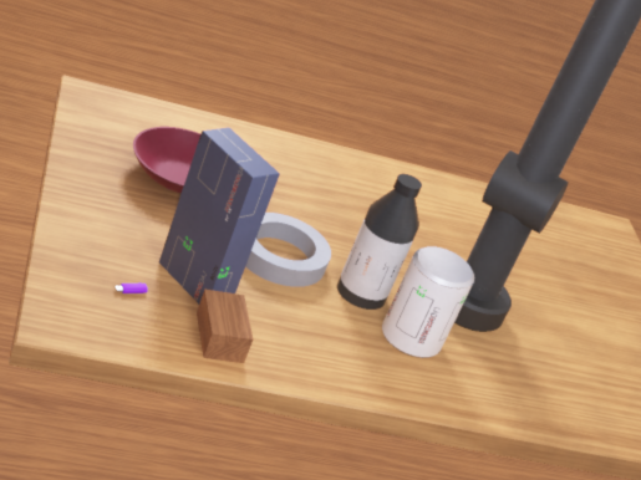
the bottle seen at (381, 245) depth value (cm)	146
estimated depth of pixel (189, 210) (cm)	139
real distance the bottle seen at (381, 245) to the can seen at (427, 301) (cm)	9
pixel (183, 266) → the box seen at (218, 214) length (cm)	9
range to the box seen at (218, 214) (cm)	136
